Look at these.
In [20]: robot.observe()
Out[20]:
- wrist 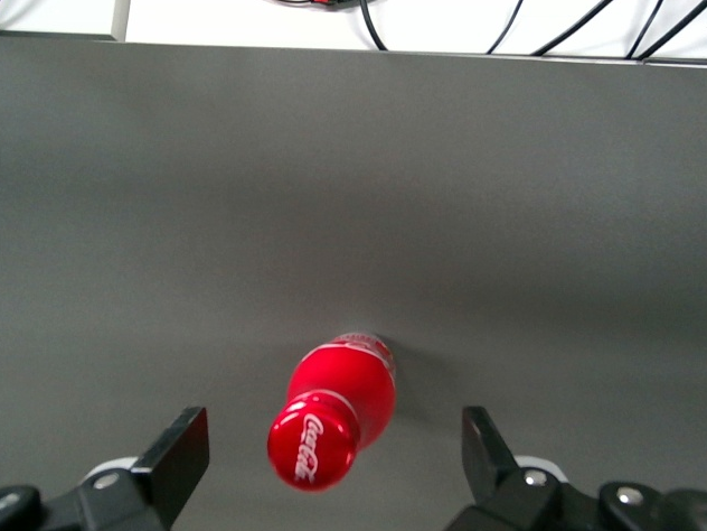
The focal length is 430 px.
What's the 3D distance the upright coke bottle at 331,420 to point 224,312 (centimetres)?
approximately 21.1cm
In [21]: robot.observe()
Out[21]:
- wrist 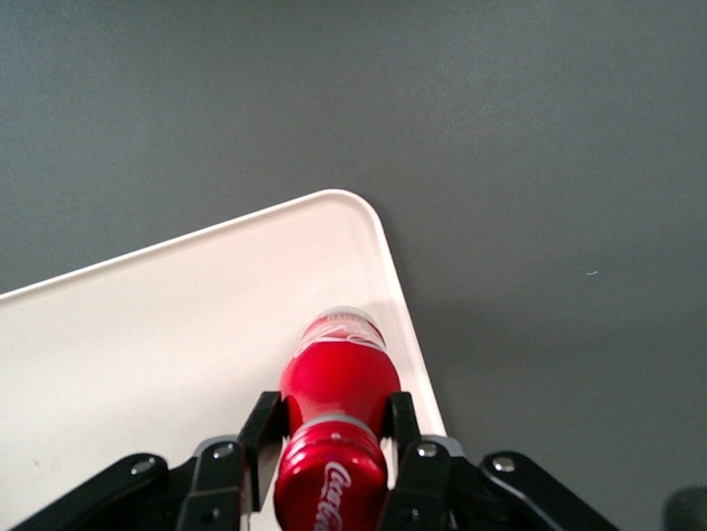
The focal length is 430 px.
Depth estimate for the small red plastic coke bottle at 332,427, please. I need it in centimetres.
approximately 11.3cm
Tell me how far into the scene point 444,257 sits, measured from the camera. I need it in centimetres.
approximately 31.7cm
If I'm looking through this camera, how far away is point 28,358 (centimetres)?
approximately 32.9cm
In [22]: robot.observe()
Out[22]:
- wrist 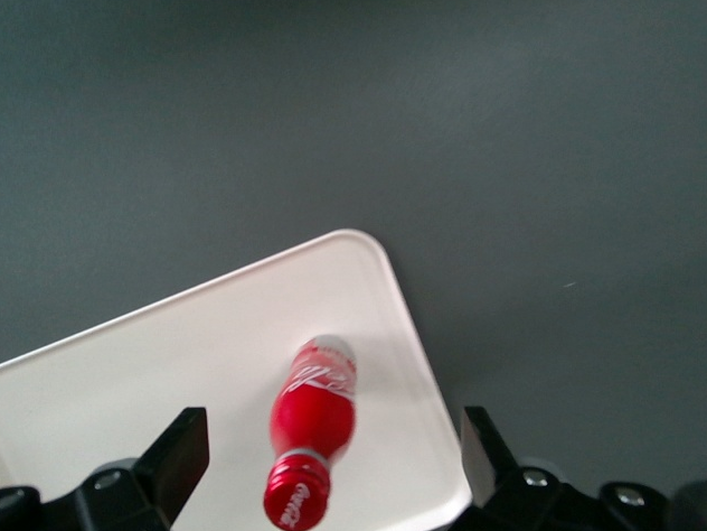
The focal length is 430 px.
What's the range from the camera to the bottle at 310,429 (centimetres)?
approximately 22.0cm
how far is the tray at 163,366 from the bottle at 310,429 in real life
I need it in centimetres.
approximately 19.9cm
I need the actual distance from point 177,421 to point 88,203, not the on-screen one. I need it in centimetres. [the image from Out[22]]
approximately 29.4cm
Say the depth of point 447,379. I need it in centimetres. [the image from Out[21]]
approximately 32.3cm
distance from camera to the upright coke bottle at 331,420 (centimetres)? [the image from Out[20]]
approximately 14.1cm
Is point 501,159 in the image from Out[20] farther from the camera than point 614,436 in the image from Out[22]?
nope
